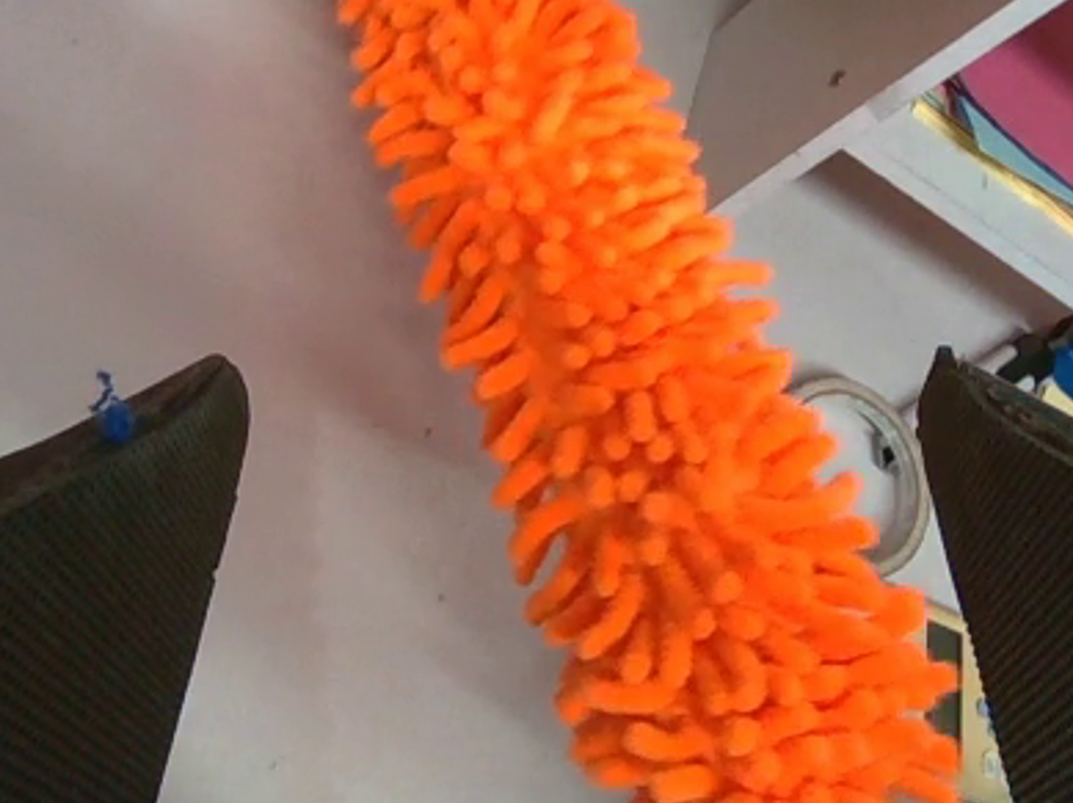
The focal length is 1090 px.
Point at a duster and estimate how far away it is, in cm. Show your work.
Position in the image: (594, 335)
Opposite edges: (444, 359), (725, 245)
Size in pixels = √((725 − 444)² + (359 − 245)²) = 303 px
True size ≈ 8.3 cm
Distance from the camera = focal length × true size / size in pixels = 1090 × 8.3 / 303 = 29.9 cm
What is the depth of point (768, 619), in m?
0.245
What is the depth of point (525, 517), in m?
0.277
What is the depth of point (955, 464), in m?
0.134
